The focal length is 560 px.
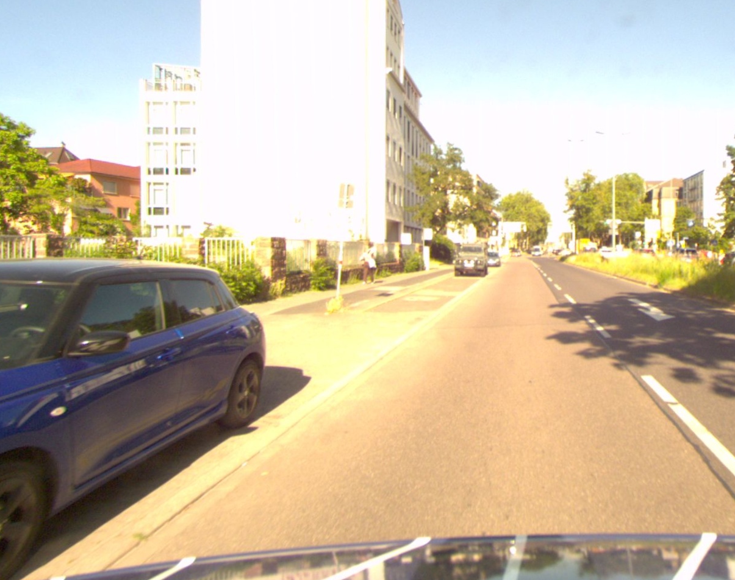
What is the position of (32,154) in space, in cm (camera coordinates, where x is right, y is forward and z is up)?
(-2698, 5645, 1179)

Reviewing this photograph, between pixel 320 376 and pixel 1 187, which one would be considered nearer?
pixel 320 376

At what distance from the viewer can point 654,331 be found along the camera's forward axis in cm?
956

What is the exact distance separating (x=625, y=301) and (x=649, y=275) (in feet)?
25.5

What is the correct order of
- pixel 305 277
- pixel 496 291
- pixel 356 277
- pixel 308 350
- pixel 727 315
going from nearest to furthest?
pixel 308 350 → pixel 727 315 → pixel 305 277 → pixel 496 291 → pixel 356 277

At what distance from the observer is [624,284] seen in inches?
816

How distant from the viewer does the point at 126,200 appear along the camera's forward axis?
278 feet

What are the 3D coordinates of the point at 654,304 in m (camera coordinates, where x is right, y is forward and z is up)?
(7.70, 13.61, -0.45)

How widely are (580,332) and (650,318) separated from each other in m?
2.29

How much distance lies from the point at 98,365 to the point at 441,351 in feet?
20.8

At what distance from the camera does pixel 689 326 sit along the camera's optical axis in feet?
31.6

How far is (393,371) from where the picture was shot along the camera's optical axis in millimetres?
8119

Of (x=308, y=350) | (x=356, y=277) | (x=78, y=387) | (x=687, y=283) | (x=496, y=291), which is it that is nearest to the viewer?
(x=78, y=387)

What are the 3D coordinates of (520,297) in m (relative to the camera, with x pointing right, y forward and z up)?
(5.21, 18.19, -0.28)

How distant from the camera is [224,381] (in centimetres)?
511

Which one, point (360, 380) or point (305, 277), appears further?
point (305, 277)

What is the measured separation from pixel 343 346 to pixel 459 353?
2152 millimetres

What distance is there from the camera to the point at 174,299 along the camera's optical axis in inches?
191

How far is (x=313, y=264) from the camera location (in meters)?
20.2

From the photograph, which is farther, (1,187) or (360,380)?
(1,187)

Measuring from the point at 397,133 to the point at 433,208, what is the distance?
23.1 ft

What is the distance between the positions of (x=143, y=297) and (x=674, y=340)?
778 centimetres

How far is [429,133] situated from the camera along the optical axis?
67.7 meters
